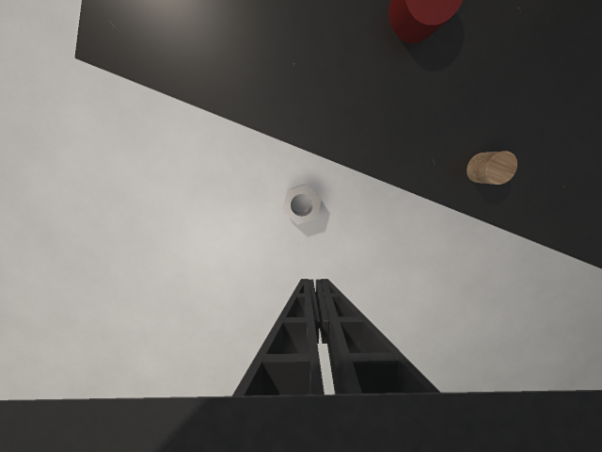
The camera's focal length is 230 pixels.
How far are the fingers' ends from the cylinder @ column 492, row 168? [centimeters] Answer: Approx. 20.0 cm.
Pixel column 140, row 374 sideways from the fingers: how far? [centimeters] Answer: Left: 18.7 cm.
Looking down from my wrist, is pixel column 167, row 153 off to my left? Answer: Yep.
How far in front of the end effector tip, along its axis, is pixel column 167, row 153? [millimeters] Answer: Approx. 120 mm.
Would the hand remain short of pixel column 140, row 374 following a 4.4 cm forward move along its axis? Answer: Yep.
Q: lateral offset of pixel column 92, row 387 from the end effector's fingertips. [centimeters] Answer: Left: 24.3 cm.
